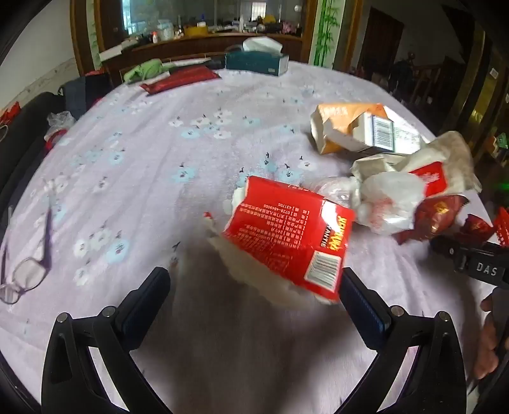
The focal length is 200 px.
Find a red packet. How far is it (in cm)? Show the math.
Position in the image: (289, 227)
Endpoints: (237, 207), (344, 256)
Span in the image = √((344 − 237)² + (256 − 207)²) = 118 px
Actual span ≈ 8.3 cm
Depth = focal length × actual span / span in the image = 200 × 8.3 / 118 = 14.1 cm
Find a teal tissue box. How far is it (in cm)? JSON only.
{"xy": [260, 62], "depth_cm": 38.3}
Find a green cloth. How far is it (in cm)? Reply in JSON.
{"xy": [149, 69], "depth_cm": 38.3}
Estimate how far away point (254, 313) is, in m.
0.116
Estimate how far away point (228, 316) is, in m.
0.114
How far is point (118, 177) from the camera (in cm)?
18.2
